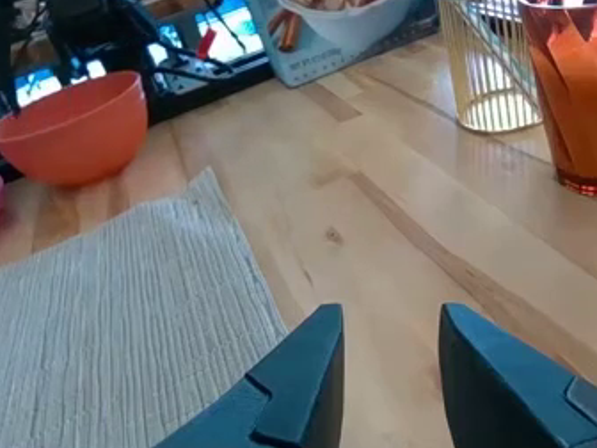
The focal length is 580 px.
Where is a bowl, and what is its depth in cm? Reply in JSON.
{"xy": [73, 139], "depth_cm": 50.9}
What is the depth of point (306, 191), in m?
0.443
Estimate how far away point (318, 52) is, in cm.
64.5
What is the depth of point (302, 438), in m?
0.060
